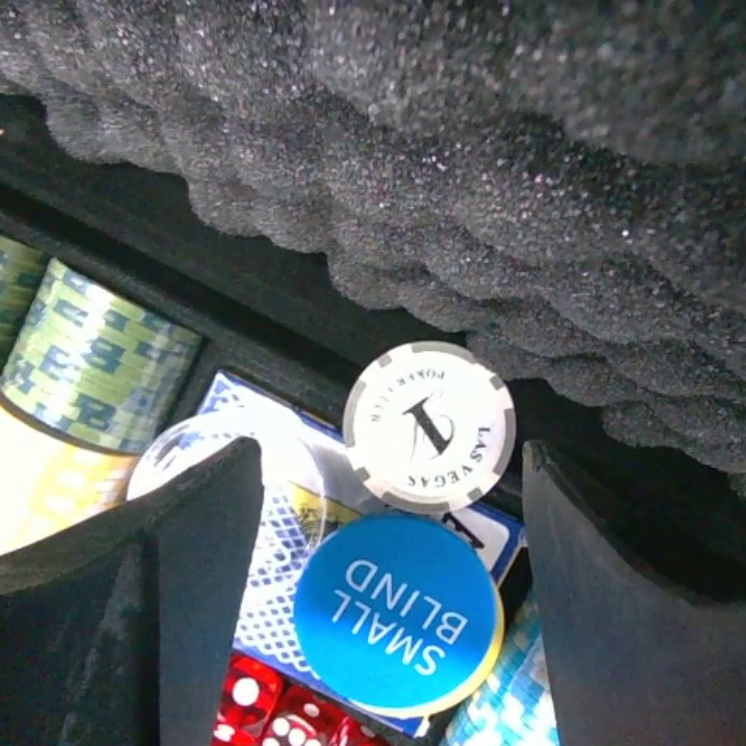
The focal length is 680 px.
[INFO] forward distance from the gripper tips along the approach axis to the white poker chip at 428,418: 10 millimeters
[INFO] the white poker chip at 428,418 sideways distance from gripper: 9 millimeters right
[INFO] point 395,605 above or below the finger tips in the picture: below
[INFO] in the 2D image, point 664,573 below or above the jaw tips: below
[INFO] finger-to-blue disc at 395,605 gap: 42 millimeters
